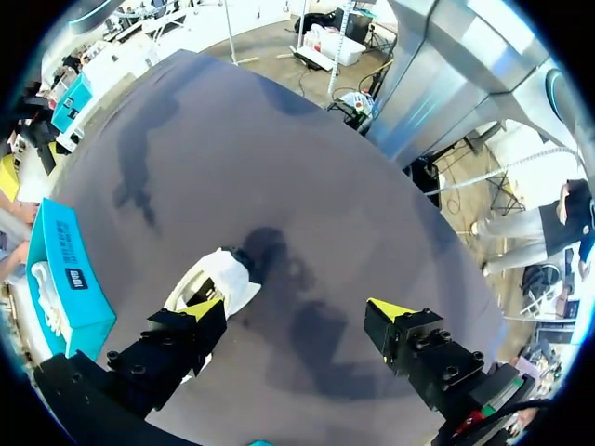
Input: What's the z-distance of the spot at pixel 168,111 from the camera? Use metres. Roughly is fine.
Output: Maybe 0.35 metres.
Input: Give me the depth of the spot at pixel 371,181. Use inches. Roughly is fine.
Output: That's 14 inches.
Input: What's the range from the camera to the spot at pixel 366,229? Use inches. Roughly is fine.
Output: It's about 13 inches away.
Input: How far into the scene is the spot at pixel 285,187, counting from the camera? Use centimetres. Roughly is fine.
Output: 34 centimetres, roughly.
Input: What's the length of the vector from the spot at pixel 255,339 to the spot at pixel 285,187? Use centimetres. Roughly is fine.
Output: The distance is about 26 centimetres.
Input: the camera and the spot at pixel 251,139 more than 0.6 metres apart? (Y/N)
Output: N
